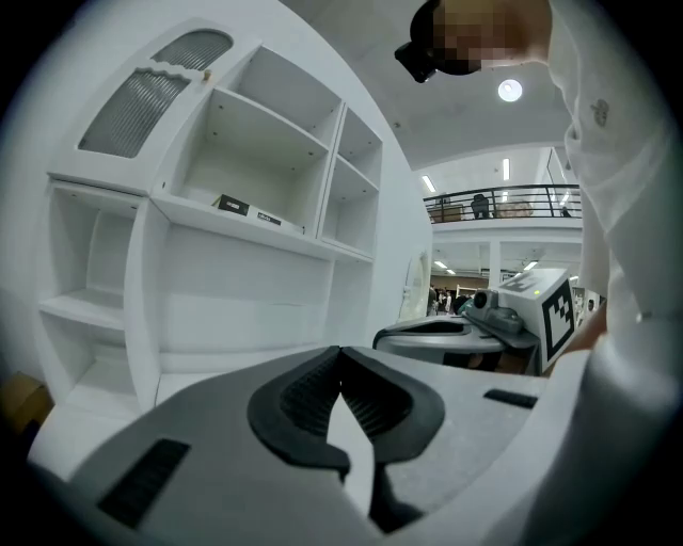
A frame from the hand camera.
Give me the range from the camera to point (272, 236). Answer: 43.3 cm
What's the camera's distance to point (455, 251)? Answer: 394.0 cm
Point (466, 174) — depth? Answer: 342.1 cm
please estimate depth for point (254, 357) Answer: 54.4 cm
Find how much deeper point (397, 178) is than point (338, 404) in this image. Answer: 83.9 cm
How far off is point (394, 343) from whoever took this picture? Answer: 11.9 cm
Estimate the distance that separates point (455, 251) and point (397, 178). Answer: 377.5 cm
